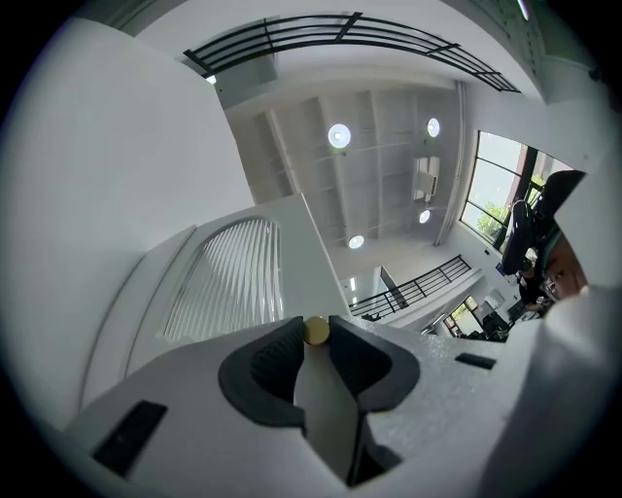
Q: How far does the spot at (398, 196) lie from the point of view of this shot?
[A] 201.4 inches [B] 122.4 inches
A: [A]
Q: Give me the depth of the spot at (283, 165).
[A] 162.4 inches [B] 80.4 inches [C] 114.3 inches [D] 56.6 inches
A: [A]
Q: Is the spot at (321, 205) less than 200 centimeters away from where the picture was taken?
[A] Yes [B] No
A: [B]
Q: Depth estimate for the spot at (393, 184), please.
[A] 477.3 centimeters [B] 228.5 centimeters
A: [A]
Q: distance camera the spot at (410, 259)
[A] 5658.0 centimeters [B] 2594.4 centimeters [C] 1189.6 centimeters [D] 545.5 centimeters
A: [D]
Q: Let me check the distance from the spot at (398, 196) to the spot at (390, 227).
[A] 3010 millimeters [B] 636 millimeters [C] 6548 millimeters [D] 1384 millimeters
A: [D]
